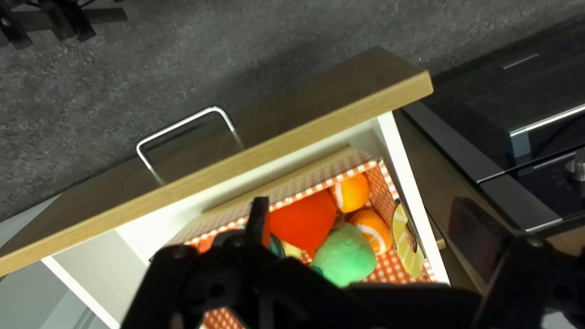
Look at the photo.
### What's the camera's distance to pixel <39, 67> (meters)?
Depth: 1.05 meters.

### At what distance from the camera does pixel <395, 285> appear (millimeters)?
I'd estimate 97 millimeters.

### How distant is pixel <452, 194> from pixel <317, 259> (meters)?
Estimated: 0.33 meters.

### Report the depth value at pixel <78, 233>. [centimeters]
Around 31 centimeters.

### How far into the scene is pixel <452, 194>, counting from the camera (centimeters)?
Around 58 centimeters.

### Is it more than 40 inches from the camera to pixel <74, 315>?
Nope

